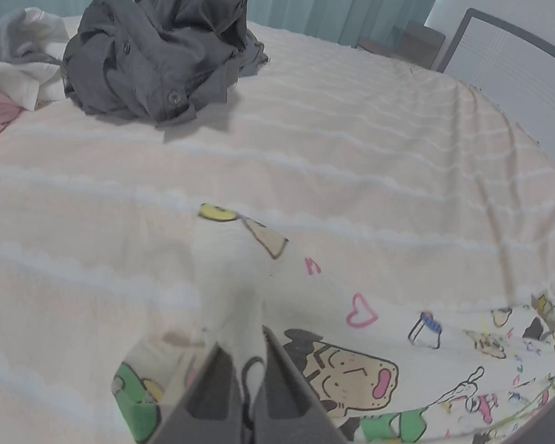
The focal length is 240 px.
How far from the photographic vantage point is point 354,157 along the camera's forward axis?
0.284 meters

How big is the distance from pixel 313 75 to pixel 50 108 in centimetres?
49.1

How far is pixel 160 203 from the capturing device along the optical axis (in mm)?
171

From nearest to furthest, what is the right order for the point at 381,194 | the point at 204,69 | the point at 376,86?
the point at 204,69, the point at 381,194, the point at 376,86

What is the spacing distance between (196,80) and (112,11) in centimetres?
13.1

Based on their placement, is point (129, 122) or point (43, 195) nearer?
point (43, 195)

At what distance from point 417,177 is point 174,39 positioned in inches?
13.44

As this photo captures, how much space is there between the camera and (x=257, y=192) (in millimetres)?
203

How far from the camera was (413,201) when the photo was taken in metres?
0.263

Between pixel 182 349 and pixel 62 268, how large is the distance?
0.102 metres

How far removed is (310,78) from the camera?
0.441 m

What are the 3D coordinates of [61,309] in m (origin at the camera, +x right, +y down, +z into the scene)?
(-0.132, 0.058, 0.106)

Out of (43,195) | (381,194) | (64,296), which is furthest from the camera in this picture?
(381,194)

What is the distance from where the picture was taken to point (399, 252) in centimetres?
19.7

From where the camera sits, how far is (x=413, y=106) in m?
0.520

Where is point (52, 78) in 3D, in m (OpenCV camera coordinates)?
(-0.305, -0.197, 0.201)

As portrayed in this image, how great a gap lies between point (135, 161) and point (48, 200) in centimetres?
8.6

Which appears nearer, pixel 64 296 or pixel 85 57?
pixel 64 296

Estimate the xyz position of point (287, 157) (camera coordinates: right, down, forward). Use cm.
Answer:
(1.1, -6.9, 24.8)

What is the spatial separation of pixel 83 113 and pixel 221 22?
0.227 meters

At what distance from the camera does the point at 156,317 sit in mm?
123

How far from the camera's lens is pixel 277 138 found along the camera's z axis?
0.873 feet
